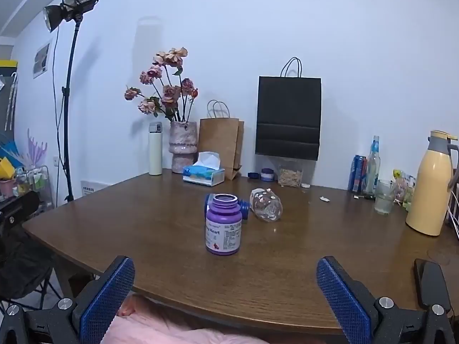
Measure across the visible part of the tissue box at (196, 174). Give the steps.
Actual size ≈ 16.4 cm
Edge pixels: (182, 173), (224, 178)
Size in the image = √((224 - 182)² + (178 - 173)²) = 42 px
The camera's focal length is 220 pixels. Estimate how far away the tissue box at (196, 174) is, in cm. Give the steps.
Depth = focal length × actual size / size in the image = 220 × 16.4 / 42 = 85.9 cm
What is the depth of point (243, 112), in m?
0.934
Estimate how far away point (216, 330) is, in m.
0.317
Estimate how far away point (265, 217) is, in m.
0.522
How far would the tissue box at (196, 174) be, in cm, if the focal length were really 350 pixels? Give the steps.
Depth = focal length × actual size / size in the image = 350 × 16.4 / 42 = 136.7 cm
